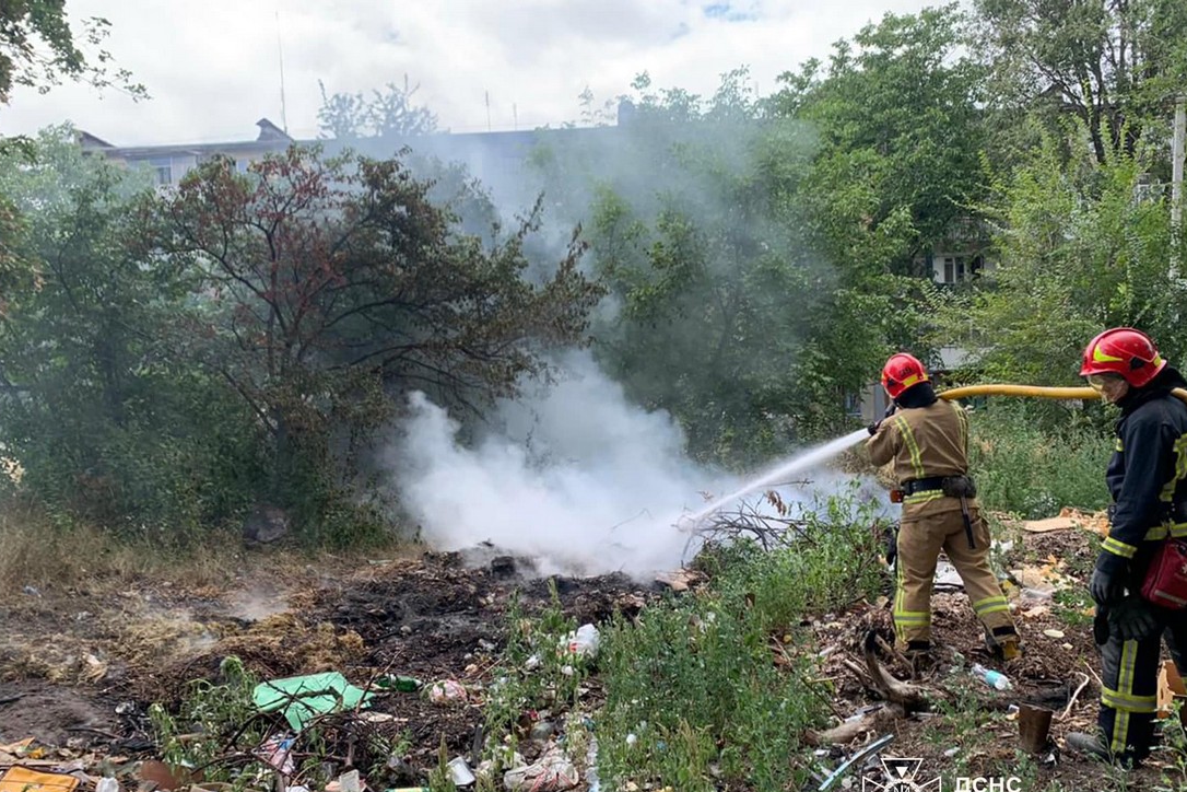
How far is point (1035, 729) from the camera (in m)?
3.584
